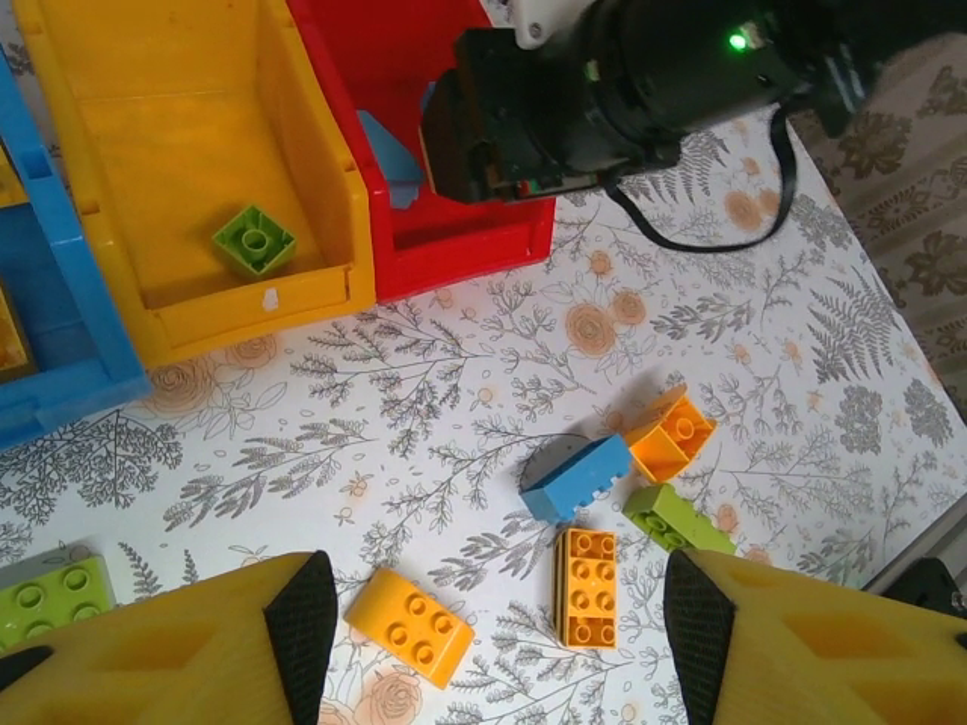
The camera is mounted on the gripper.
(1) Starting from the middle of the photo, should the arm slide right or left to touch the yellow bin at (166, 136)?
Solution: left
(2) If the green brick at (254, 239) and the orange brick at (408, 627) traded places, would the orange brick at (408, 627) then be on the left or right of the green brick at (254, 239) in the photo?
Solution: left
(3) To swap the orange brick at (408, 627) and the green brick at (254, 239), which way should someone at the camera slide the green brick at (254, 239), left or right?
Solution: right
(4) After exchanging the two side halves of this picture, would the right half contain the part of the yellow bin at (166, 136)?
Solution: yes
